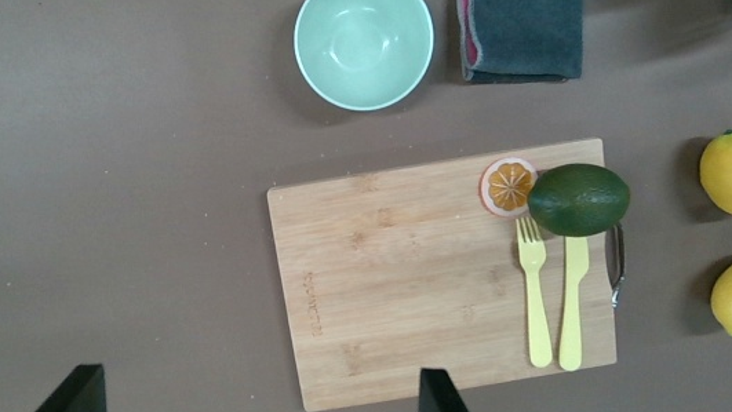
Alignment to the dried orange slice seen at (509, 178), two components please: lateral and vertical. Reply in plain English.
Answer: 21.2 centimeters to the right and 2.7 centimeters up, roughly.
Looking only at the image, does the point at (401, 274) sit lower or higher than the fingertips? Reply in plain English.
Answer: In the image, the point at (401, 274) appears higher than the fingertips.
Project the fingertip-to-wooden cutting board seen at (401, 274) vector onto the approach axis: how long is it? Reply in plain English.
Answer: Still 35.7 centimeters.
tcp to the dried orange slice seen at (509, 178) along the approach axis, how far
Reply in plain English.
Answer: 34.9 centimeters in the pointing direction.
